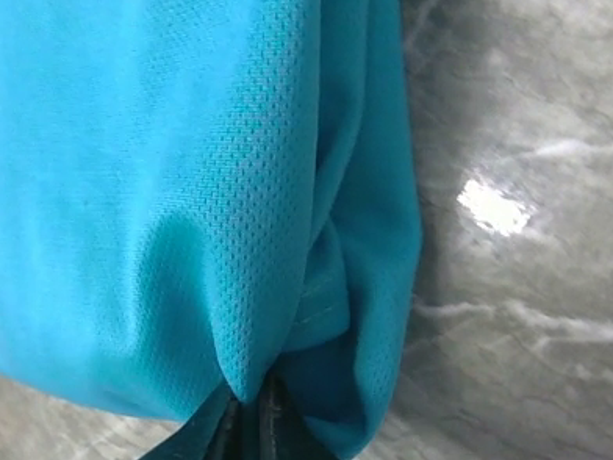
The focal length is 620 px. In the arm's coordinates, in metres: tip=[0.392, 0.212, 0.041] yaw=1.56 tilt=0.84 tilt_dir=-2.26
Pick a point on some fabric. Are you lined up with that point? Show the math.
Fabric: pixel (149, 135)
Spot straight below the gripper: (320, 352)
Error right in the image ≈ -0.045 m
Error up in the image ≈ 0.056 m
Image right, in the arm's axes = (cos(yaw), sin(yaw)) = (cos(1.56), sin(1.56)) = (0.011, 1.000)
Image up, in the arm's axes = (-sin(yaw), cos(yaw)) = (-1.000, 0.011)
Move = error right × image right + error up × image up = -0.045 × (0.011, 1.000) + 0.056 × (-1.000, 0.011) = (-0.056, -0.044) m
Goal = tip + move = (0.392, 0.212) + (-0.056, -0.044) = (0.336, 0.168) m
Length of the move = √((-0.056)² + (-0.044)²) = 0.071 m
Lined up (within 0.02 m)? 0.071 ≥ 0.02, so no
